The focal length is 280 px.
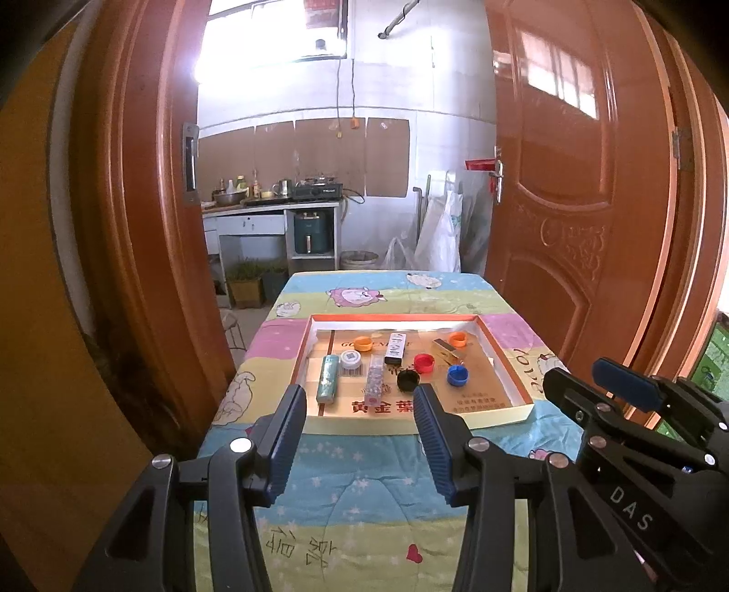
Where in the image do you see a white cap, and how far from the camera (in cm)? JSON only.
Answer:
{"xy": [349, 359], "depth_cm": 39.3}

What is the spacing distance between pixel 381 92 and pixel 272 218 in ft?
4.401

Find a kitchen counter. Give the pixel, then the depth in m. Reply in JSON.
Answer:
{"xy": [273, 207], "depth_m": 1.591}

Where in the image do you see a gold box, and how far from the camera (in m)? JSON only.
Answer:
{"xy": [444, 351], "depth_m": 0.408}

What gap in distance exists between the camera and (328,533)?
7.66 inches

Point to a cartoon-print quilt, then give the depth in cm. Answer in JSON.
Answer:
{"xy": [364, 501], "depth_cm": 22.6}

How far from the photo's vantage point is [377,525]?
0.667 ft

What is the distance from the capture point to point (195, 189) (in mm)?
265

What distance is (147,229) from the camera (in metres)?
0.199

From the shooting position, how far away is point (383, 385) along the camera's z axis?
36.9 centimetres

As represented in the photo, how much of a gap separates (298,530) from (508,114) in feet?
4.293

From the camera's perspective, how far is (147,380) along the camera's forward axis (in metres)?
0.227

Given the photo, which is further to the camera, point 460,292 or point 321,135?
point 321,135

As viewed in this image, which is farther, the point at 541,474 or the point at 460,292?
the point at 460,292

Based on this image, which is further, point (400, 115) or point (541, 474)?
point (400, 115)

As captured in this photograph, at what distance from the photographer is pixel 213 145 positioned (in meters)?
1.800

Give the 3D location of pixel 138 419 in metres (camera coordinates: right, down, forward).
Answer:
(-0.217, 0.098, 0.193)

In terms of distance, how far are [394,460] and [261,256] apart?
6.710 ft

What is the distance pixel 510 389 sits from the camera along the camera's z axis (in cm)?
34.5

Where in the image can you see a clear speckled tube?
(374, 379)

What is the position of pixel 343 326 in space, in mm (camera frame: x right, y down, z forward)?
(-32, 14, 487)

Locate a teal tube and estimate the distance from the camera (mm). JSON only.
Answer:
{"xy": [327, 377], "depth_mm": 362}

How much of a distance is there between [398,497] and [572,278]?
2.445 ft
